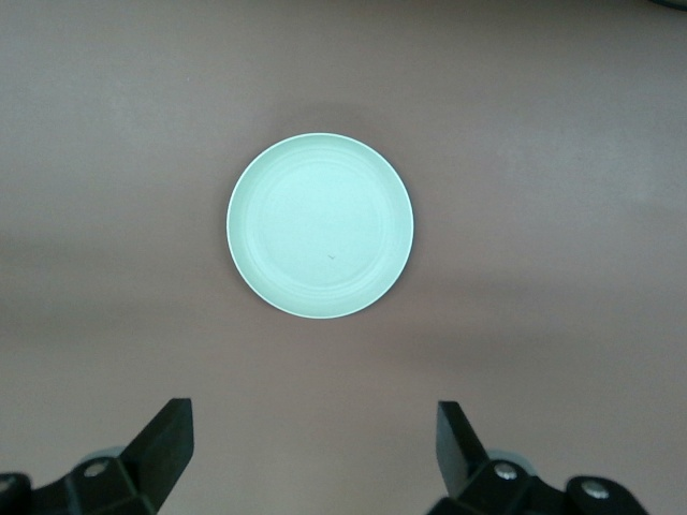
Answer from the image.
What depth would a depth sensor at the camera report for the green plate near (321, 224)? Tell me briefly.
Roughly 20.1 inches.

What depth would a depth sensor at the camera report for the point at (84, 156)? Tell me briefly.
Roughly 19.6 inches.

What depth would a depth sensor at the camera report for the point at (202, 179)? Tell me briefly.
Roughly 20.0 inches.

